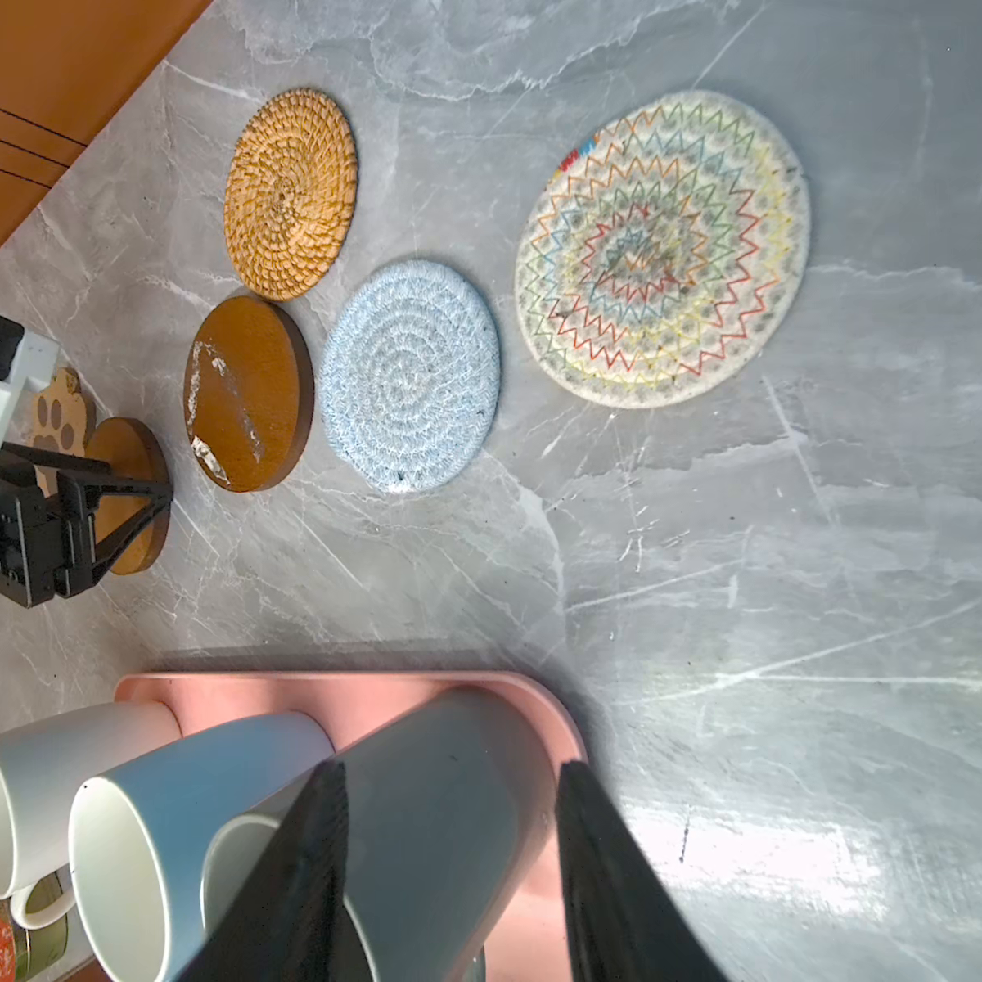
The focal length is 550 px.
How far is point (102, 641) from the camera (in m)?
0.453
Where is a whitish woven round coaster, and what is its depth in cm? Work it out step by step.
Pixel: (662, 246)
Endpoints: (549, 181), (780, 323)
Apparent size = sqrt((780 - 549)^2 + (323 - 181)^2) = 271 px
Physical size: about 10.3 cm
Depth = focal length * physical size / apparent size = 550 * 10.3 / 271 = 20.9 cm
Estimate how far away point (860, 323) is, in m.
0.175
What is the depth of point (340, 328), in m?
0.290
